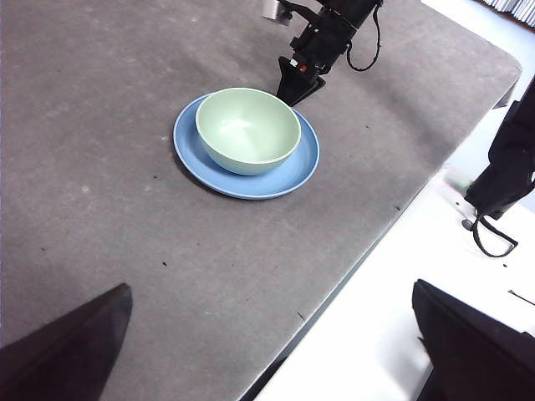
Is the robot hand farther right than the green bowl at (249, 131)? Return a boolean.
True
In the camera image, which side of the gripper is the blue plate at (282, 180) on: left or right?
Right
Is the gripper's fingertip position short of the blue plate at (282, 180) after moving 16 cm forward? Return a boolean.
True
